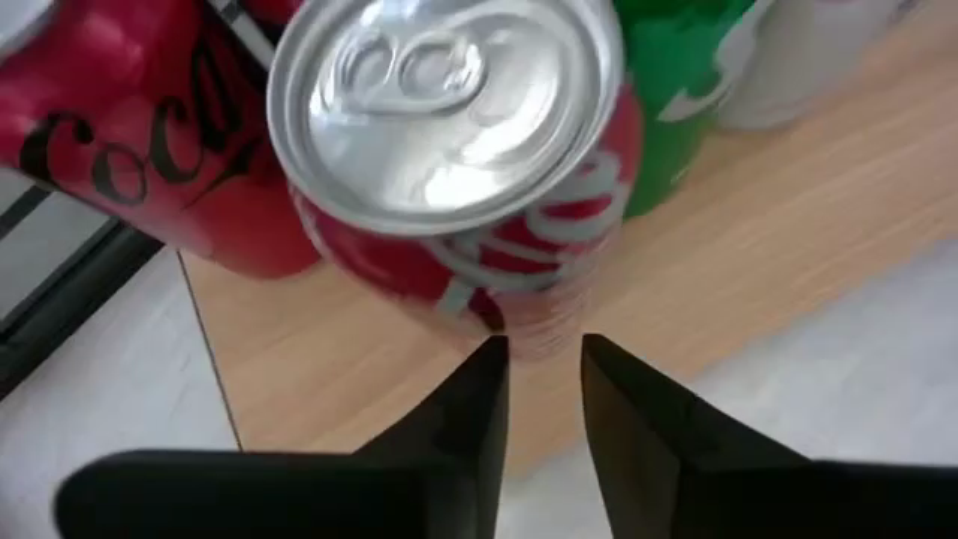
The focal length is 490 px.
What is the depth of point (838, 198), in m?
0.179
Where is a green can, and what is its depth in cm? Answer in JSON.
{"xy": [690, 36], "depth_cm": 9.7}
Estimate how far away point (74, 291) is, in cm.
24.7
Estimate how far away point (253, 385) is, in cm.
18.7
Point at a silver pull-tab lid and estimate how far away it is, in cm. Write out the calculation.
Location: (437, 95)
Opposite edges: (270, 117), (592, 117)
Size in pixels = 592 - 270 = 322 px
Physical size ≈ 4.8 cm
Distance = focal length × physical size / size in pixels = 490 × 4.8 / 322 = 7.3 cm
